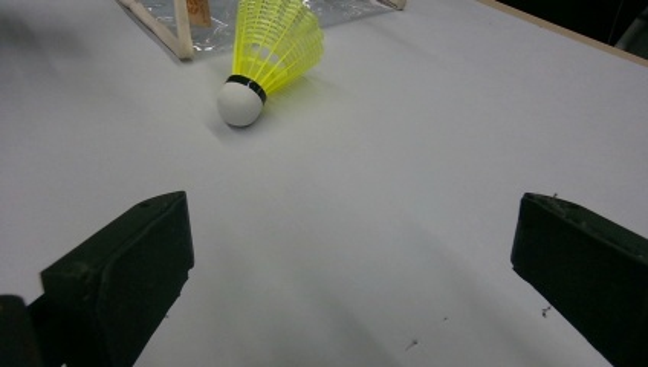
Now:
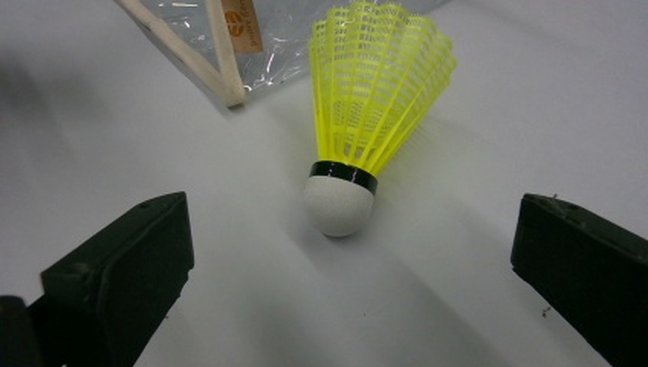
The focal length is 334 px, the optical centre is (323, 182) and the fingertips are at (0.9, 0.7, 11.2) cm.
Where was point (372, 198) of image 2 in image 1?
[261, 104]
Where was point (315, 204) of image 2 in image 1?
[224, 98]
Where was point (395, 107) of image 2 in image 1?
[277, 50]
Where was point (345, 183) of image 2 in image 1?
[244, 87]
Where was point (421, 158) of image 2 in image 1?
[305, 98]
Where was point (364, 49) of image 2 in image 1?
[262, 14]
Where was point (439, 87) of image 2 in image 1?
[312, 48]
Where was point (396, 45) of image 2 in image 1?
[281, 14]
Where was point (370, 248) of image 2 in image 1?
[259, 137]
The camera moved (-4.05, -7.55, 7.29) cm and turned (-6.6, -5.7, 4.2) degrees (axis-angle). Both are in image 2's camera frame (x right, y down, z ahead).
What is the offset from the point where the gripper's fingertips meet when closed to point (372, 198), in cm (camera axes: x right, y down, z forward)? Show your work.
Match in image 1: (261, 104)
Lens distortion: small
Corrected for the turn = (261, 104) rotated by (6.6, 5.7, -4.2) degrees = (286, 67)
Parallax in y = 67 - 198 = -131 px
Pixels from centre = 67 - 182 = -115 px
Depth = (focal length × move down - pixels from centre × move ahead) / parallax = (334 × (-7.55) - (-115) × 7.29) / (-131) = (-2521.7 - (-838.35)) / (-131) = -1683.35 / (-131) = 12.8 cm
Right of the camera = (x - centre x) × depth / focal length = (372 - 323) × 12.8 / 334 = 1.9 cm
Down from the camera = (y - centre y) × depth / focal length = (198 - 182) × 12.8 / 334 = 0.6 cm
Offset = (right, down, depth) - fingertips = (1.9, 0.6, 12.8) - (0.9, 0.7, 11.2) = (1.0, -0.1, 1.6) cm
Would the fingertips close on that exact spot? no
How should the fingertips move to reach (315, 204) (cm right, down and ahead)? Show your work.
Match in image 1: (224, 98)
Lens distortion: small
Corrected for the turn = (224, 98) rotated by (6.6, 5.7, -4.2) degrees = (249, 65)
Parallax in y = 65 - 204 = -139 px
Pixels from centre = 65 - 182 = -117 px
Depth = (focal length × move down - pixels from centre × move ahead) / parallax = (334 × (-7.55) - (-117) × 7.29) / (-139) = (-2521.7 - (-852.93)) / (-139) = -1668.77 / (-139) = 12.0 cm
Right of the camera = (x - centre x) × depth / focal length = (315 - 323) × 12.0 / 334 = -0.3 cm
Down from the camera = (y - centre y) × depth / focal length = (204 - 182) × 12.0 / 334 = 0.8 cm
Offset = (right, down, depth) - fingertips = (-0.3, 0.8, 12.0) - (0.9, 0.7, 11.2) = (-1.2, 0.1, 0.8) cm
Would the fingertips close on that exact spot? maybe
